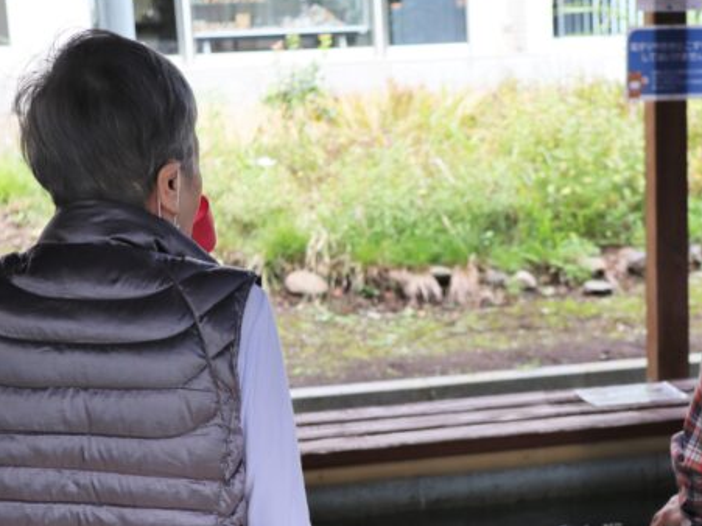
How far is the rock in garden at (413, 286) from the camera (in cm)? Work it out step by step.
Opposite edges: (394, 284), (443, 288)
True size: about 25.5 cm
Size in the image = sqrt((443 - 394)^2 + (288 - 284)^2) = 49 px
Focal length: about 1420 px
Depth = focal length * true size / size in the image = 1420 * 25.5 / 49 = 739.0 cm
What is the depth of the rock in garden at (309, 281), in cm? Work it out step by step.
Opposite edges: (284, 278), (329, 289)
True size: about 24.5 cm
Size in the image = sqrt((329 - 284)^2 + (289 - 278)^2) = 46 px
Depth = focal length * true size / size in the image = 1420 * 24.5 / 46 = 756.3 cm
